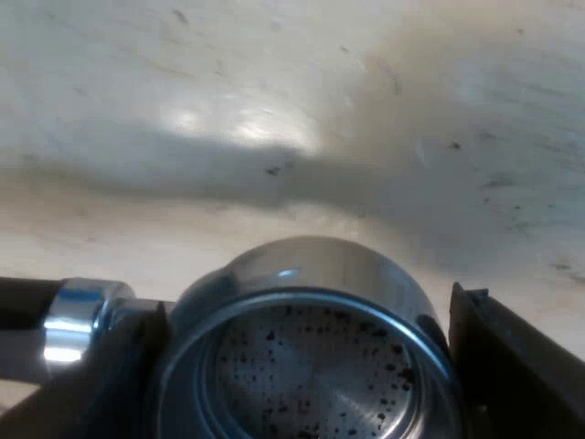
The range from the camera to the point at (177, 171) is 20.2cm.
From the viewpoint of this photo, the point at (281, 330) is 12.2cm away.
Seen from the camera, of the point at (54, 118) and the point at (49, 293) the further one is the point at (54, 118).
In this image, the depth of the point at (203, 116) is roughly 19.2cm.
